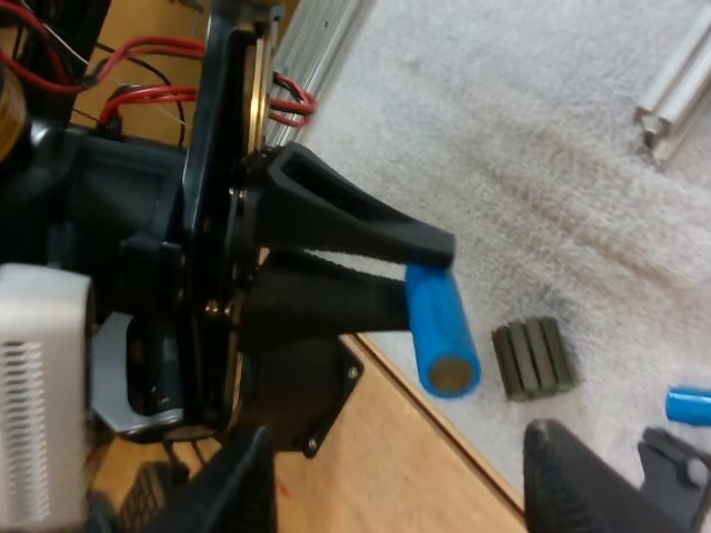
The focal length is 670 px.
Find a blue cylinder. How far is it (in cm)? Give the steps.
Location: (448, 361)
Edge pixels: (412, 335), (467, 325)
Apparent size = sqrt((467 - 412)^2 + (335 - 325)^2) = 56 px
Real size: about 1.7 cm
Distance = focal length * real size / apparent size = 670 * 1.7 / 56 = 20.3 cm
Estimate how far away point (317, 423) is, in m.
0.53
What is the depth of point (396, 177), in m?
0.54
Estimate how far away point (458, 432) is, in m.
0.45
